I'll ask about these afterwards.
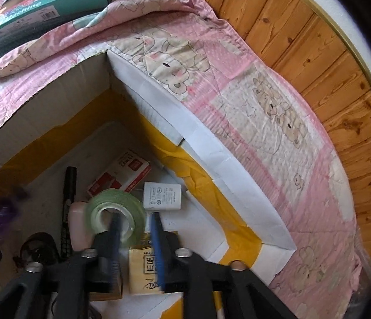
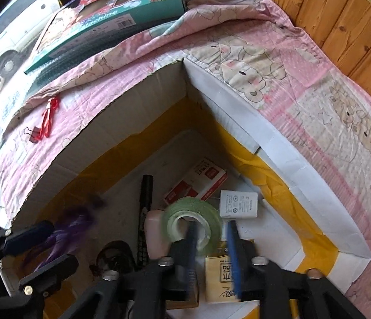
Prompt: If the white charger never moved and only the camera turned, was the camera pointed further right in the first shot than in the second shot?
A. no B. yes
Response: B.

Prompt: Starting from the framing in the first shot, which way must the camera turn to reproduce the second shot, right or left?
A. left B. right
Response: A.

